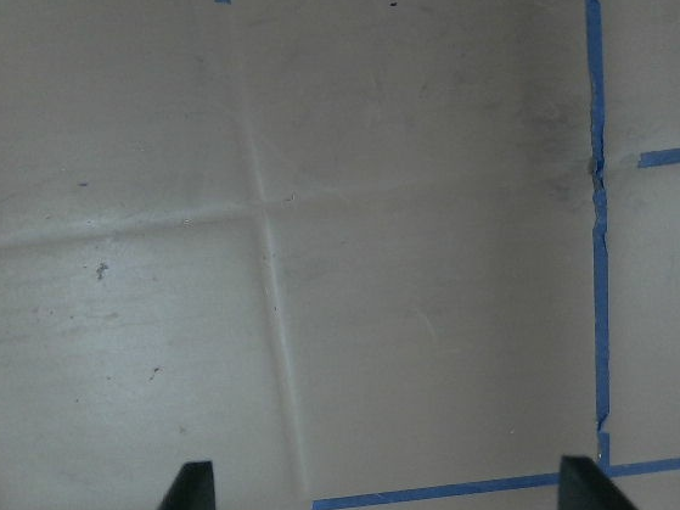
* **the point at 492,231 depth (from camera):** 40.5 cm
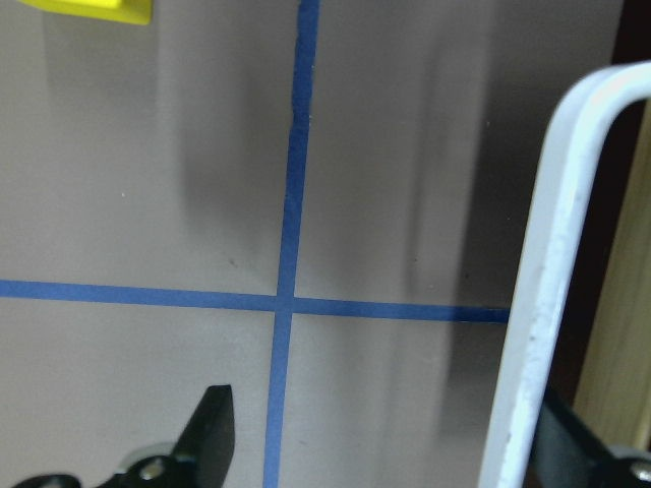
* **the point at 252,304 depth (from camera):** 28.7 cm
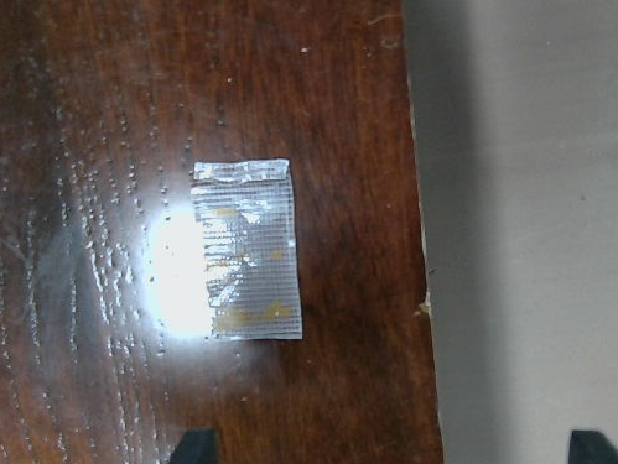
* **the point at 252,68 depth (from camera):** 18.3 cm
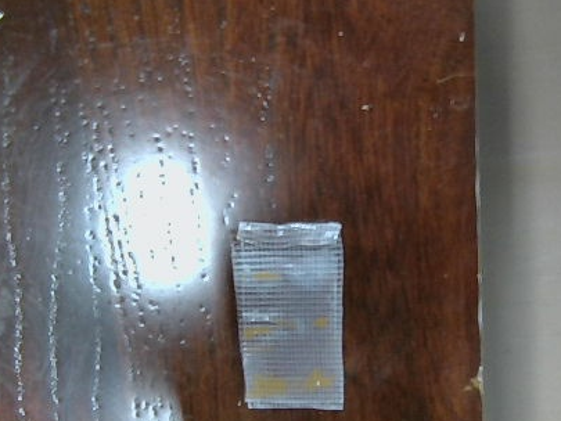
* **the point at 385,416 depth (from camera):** 19.9 cm
